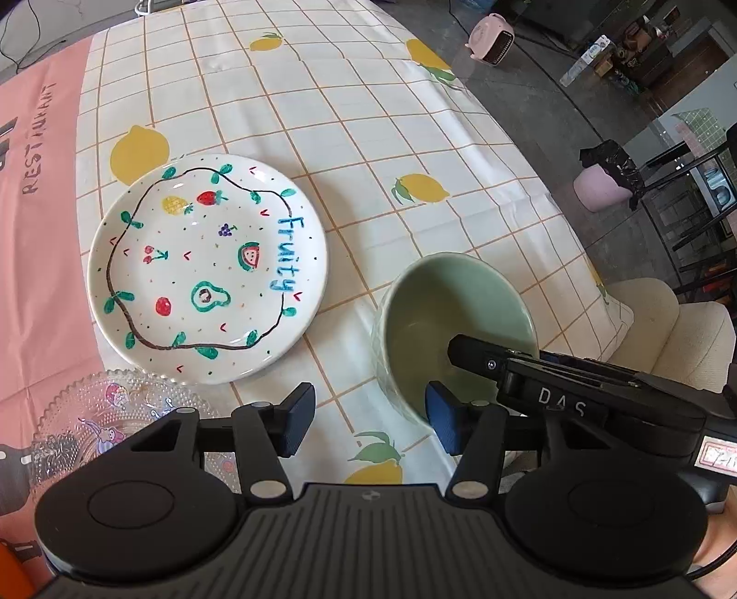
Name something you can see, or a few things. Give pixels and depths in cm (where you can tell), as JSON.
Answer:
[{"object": "fruit plate", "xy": [207, 267], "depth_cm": 17.9}, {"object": "glass dish", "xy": [111, 415]}]

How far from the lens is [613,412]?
0.305 feet

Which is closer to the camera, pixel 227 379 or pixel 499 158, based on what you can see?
pixel 227 379

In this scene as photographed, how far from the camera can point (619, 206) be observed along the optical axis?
47.88 inches

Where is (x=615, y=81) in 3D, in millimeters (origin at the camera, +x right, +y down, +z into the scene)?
(2768, -2547, 2468)

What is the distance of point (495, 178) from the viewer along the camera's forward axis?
0.29 m

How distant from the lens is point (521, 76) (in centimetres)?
130.4

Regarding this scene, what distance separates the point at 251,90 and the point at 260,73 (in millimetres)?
28

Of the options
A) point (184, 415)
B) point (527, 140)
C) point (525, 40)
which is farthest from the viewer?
point (525, 40)

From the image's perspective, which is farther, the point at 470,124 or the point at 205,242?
the point at 470,124

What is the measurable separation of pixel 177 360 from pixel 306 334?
0.244ft

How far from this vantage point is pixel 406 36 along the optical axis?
0.35 meters

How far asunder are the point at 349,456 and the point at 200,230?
0.518 feet

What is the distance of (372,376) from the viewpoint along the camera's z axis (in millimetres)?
200

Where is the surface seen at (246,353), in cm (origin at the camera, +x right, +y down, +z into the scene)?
(-6.4, 2.4, 17.0)

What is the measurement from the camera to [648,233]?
50.61 inches

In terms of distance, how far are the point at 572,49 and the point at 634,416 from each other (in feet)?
12.05

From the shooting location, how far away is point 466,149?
0.960 feet
